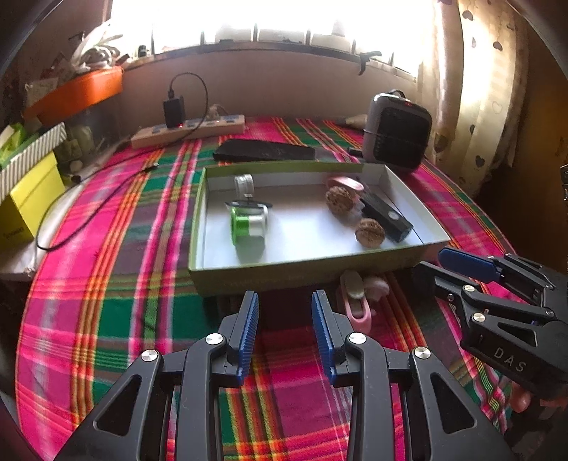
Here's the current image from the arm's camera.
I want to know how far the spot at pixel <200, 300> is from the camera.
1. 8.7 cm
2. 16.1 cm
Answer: 2
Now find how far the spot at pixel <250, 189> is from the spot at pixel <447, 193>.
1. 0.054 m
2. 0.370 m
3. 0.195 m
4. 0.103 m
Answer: 2
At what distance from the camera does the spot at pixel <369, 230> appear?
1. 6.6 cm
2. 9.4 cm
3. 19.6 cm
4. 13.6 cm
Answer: 3
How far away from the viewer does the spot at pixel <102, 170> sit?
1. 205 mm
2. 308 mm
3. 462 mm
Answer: 2
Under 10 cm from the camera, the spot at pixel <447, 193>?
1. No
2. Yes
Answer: 1
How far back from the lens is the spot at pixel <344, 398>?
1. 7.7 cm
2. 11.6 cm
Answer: 2
